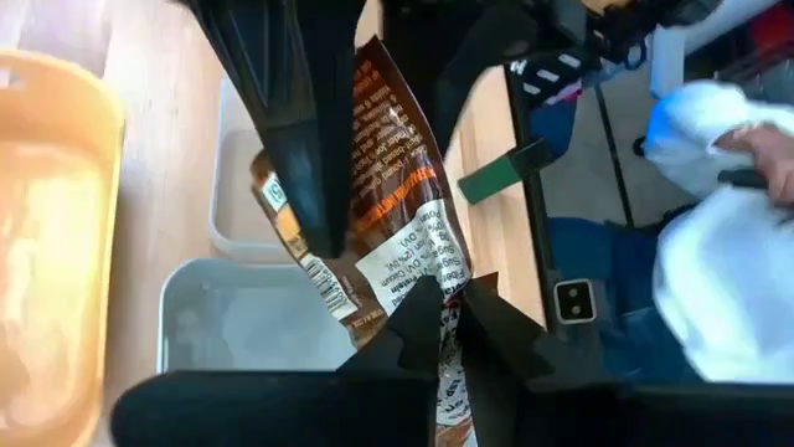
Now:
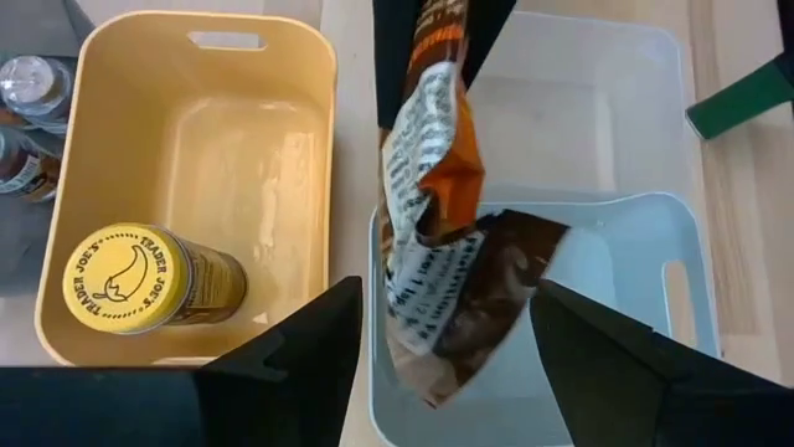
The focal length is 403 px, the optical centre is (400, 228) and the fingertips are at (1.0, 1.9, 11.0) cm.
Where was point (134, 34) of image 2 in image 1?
out of view
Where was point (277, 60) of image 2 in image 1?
[38, 100]
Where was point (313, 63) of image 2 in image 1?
[89, 113]
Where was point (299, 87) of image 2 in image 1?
[67, 131]
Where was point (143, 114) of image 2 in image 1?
out of view
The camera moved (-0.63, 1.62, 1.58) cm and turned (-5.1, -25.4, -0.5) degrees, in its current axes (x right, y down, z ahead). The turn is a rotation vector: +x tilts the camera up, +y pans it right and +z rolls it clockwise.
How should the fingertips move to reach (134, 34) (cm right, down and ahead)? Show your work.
Match in image 1: out of view, so can't triangulate
Depth: about 23.9 cm
Right of the camera: about -16.0 cm
Down from the camera: about -11.7 cm
Offset = (right, down, depth) - fingertips = (-16.0, -11.7, 23.9) - (1.0, 1.9, 11.0) = (-17.0, -13.6, 12.9) cm
If I closed now, would that point be between the fingertips? no
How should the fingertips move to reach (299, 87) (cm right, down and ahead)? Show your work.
Match in image 1: (67, 131)
Lens distortion: small
Corrected for the turn = (67, 131) rotated by (5.1, 25.4, 0.5) degrees = (295, 115)
Shift in y = 115 - 87 = 28 px
Pixels from centre = 115 - 228 = -113 px
Depth = (focal length * move down - pixels from centre * move ahead) / shift = (403 * 1.62 - (-113) * 1.58) / 28 = (652.86 - (-178.54)) / 28 = 831.4 / 28 = 29.7 cm
Right of the camera = (x - centre x) * depth / focal length = (299 - 400) * 29.7 / 403 = -7.4 cm
Down from the camera = (y - centre y) * depth / focal length = (87 - 228) * 29.7 / 403 = -10.4 cm
Offset = (right, down, depth) - fingertips = (-7.4, -10.4, 29.7) - (1.0, 1.9, 11.0) = (-8.4, -12.3, 18.7) cm
If I closed now, would that point be between the fingertips? no
